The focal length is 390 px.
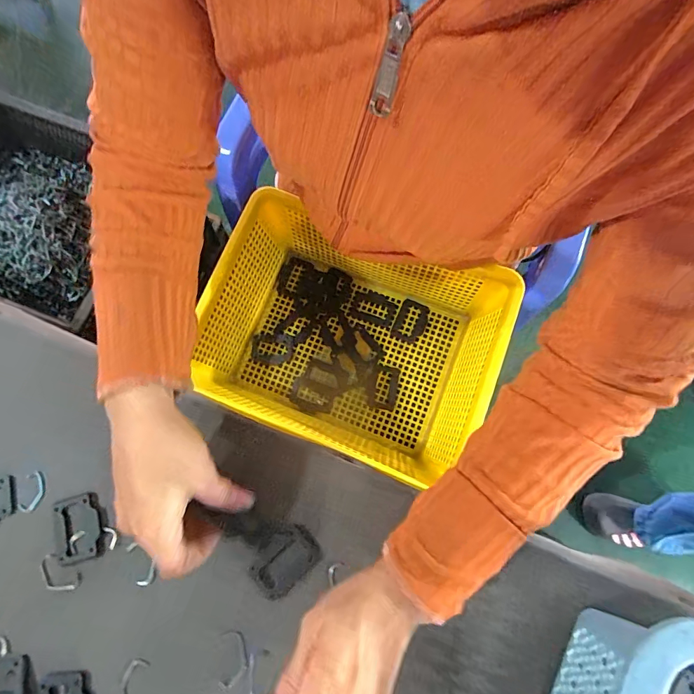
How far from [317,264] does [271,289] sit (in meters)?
0.068

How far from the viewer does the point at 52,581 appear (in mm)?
313

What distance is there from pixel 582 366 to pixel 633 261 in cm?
7.7

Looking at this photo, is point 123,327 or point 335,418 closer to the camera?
point 123,327

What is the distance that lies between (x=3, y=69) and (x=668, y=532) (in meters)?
2.456

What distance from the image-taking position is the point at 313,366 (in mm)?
485

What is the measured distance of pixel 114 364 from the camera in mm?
248

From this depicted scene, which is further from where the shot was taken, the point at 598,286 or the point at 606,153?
the point at 598,286

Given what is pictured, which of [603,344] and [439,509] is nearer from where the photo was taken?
[603,344]

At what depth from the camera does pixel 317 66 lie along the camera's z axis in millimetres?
190

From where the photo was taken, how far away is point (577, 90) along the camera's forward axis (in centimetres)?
15.5

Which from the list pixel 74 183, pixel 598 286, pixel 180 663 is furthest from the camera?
pixel 74 183

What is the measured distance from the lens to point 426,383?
47.9 centimetres

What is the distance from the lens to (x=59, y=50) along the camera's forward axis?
1.462 metres

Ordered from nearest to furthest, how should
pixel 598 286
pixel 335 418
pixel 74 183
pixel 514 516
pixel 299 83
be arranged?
1. pixel 299 83
2. pixel 598 286
3. pixel 514 516
4. pixel 335 418
5. pixel 74 183

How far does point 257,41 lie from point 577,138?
15.5 cm

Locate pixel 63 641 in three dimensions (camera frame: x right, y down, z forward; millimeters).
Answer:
(-221, 230, 304)

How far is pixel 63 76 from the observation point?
1469mm

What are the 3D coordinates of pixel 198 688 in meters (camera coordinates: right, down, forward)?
(-0.114, 0.262, 0.298)

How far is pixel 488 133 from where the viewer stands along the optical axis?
0.184 meters

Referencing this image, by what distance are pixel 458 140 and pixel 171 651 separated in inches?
15.94

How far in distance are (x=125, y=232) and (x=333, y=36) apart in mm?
190

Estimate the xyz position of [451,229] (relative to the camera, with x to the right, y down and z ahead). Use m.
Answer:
(0.068, -0.075, 0.251)
